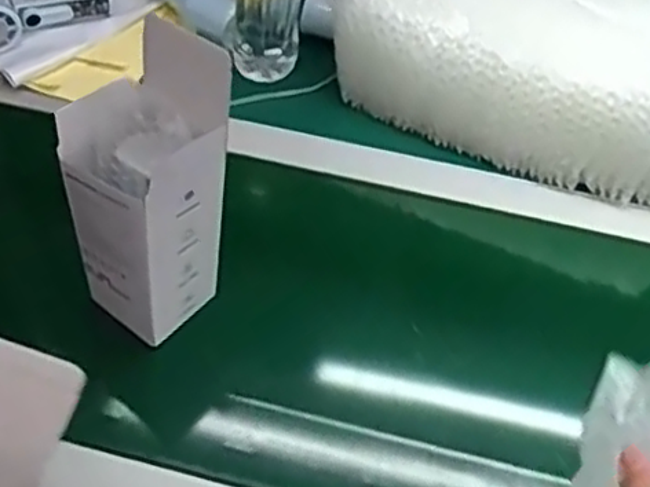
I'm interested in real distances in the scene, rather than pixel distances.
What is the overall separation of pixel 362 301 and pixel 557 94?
44.3 cm

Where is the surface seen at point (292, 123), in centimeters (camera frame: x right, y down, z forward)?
(-3.2, -11.7, 80.7)

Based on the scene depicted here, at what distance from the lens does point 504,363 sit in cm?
110.6

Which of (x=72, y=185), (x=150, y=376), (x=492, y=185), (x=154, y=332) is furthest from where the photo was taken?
(x=150, y=376)

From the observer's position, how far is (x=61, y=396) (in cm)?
36.5

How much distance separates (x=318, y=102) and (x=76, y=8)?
0.267 metres

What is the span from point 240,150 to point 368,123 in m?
0.138

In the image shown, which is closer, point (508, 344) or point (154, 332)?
point (154, 332)

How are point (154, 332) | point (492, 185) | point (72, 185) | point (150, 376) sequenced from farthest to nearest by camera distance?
point (150, 376), point (492, 185), point (154, 332), point (72, 185)

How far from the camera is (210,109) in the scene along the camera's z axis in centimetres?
52.2

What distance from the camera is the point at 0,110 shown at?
0.776 metres

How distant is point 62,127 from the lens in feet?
1.741

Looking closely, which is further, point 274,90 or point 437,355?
point 437,355

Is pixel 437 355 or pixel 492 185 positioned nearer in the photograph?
pixel 492 185

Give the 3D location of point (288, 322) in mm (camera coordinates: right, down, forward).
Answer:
(-48, 101, 1090)

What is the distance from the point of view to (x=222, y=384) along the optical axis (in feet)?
3.645

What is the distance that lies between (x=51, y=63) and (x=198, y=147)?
0.355 meters

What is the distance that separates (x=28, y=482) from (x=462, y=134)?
20.39 inches

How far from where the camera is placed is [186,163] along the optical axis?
1.754 ft

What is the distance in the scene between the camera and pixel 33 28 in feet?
2.690

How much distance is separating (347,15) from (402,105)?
10.1 cm

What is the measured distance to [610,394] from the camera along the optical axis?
14.51 inches

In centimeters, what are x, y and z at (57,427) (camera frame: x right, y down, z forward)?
(-12.1, 8.3, 37.8)
